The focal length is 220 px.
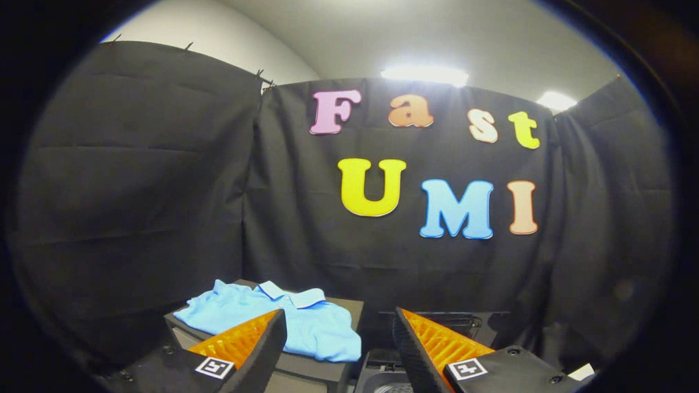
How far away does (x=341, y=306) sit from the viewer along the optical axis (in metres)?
0.465

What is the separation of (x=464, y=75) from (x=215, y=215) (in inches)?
110.21

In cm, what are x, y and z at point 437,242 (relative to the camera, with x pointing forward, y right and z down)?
(95.1, 40.1, 23.1)

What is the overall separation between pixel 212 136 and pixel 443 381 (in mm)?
1189

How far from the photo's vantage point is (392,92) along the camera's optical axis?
43.65 inches

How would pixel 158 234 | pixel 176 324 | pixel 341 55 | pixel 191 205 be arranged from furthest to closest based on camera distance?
pixel 341 55, pixel 191 205, pixel 158 234, pixel 176 324

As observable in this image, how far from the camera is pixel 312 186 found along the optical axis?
1079 mm

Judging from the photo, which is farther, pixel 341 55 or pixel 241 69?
pixel 341 55

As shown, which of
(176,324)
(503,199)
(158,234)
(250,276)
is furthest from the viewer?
(250,276)

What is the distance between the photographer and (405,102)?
3.558 feet

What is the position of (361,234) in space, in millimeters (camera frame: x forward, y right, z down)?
(1030, 56, 204)

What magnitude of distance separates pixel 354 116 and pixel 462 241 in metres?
0.890

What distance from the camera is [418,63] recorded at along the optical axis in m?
2.017

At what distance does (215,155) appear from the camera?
933 mm

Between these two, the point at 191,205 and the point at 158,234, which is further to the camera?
the point at 191,205

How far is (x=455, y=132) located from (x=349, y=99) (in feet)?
1.950

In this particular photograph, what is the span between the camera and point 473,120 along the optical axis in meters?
0.980

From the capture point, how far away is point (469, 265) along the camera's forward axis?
0.894 meters

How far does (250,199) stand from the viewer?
105.6 cm

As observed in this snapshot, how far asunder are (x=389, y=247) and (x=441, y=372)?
0.967 m

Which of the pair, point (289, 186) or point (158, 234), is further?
point (289, 186)

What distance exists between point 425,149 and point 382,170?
0.240m

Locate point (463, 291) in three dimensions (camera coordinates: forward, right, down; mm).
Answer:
(882, 548, 499)
